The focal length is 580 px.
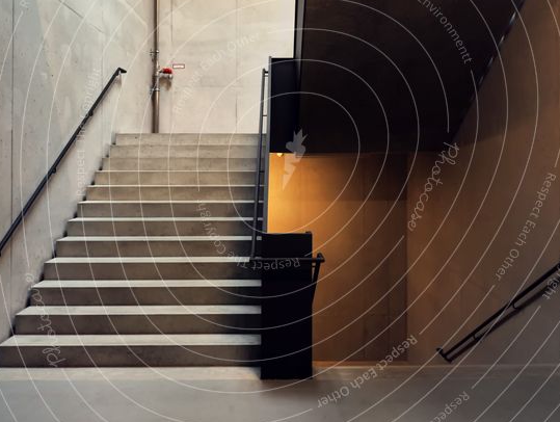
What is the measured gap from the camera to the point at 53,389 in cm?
299

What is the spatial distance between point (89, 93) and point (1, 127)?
1.65 meters

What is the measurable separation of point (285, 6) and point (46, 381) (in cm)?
573

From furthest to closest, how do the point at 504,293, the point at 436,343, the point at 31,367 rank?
the point at 436,343, the point at 504,293, the point at 31,367

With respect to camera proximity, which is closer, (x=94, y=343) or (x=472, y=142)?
(x=94, y=343)

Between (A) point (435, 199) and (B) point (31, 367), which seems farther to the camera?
(A) point (435, 199)

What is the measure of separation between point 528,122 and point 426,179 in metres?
2.63

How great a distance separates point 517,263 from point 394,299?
385 cm

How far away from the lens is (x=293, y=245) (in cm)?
317

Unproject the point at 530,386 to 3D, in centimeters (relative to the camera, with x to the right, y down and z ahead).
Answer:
(133, 93, 308)

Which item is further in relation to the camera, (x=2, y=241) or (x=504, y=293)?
(x=504, y=293)

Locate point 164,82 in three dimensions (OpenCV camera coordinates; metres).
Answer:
(-1.47, -1.63, 7.32)

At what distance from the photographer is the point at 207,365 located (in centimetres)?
335

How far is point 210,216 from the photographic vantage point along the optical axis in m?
4.48

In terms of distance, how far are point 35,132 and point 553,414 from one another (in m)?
3.45

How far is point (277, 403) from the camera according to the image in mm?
2833

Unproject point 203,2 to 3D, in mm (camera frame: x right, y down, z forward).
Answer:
(-992, -2691, 7372)

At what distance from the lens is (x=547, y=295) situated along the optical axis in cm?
376

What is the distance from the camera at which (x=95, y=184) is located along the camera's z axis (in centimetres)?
493

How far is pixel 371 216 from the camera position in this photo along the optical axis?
25.8ft

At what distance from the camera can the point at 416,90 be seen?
16.1ft

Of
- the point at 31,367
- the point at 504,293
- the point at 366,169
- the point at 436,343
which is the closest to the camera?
the point at 31,367

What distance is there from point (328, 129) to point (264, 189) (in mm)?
1858
